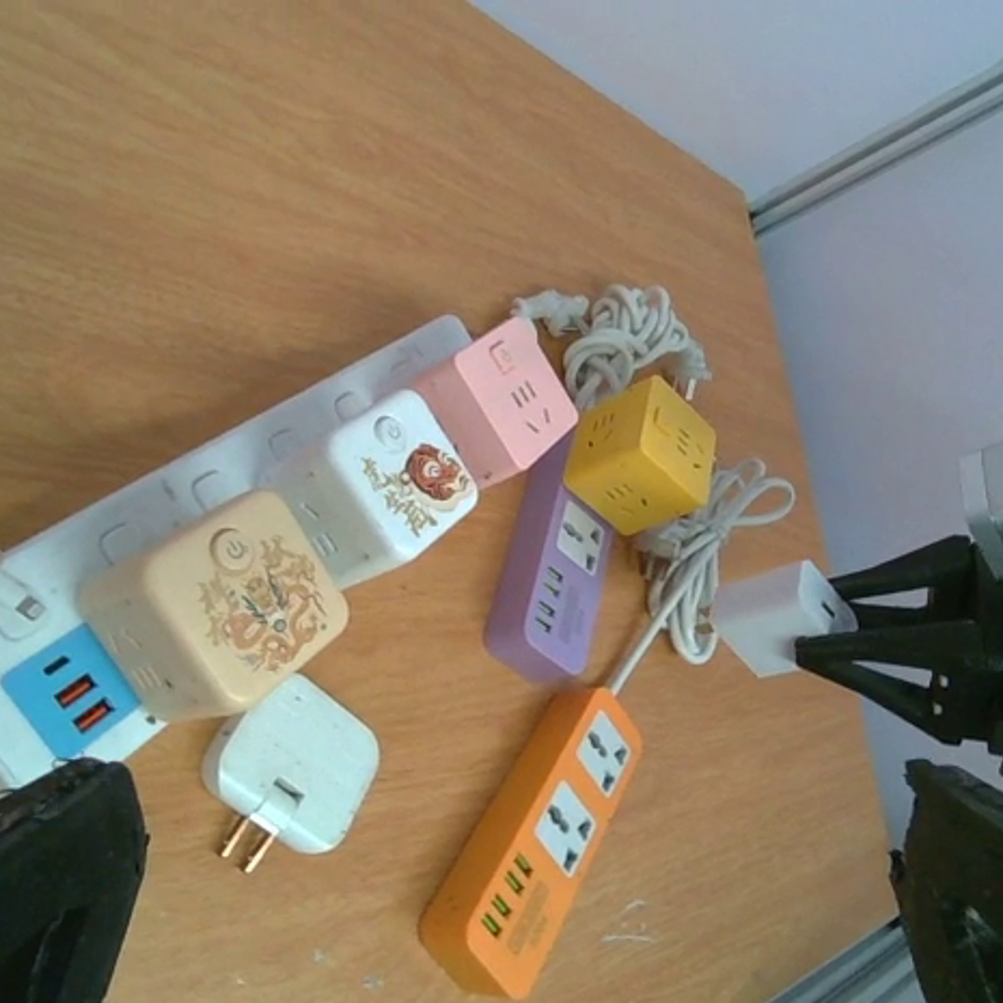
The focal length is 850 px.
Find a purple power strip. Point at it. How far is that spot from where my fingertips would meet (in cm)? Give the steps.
Where the fingertips would meet: at (514, 810), depth: about 9.5 cm
Purple power strip: at (542, 620), depth: about 44.0 cm
Forward = object depth - fingertip depth = 44.0 - 9.5 = 34.5 cm
Right of the fingertips: about 1.7 cm
Down from the fingertips: about 2.3 cm
Distance = sqrt(forward^2 + right^2 + down^2) = sqrt(34.5^2 + 1.7^2 + 2.3^2) = 34.6 cm
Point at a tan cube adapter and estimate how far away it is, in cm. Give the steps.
Location: (216, 613)
Edge pixels: (123, 672), (315, 553)
Apparent size = sqrt((315 - 123)^2 + (672 - 553)^2) = 226 px
Actual size: about 7.3 cm
Distance = focal length * actual size / apparent size = 850 * 7.3 / 226 = 27.5 cm
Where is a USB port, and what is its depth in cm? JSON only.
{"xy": [100, 710], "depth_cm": 27.8}
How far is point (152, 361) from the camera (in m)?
0.357
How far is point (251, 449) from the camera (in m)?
0.345
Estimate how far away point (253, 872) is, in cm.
32.8
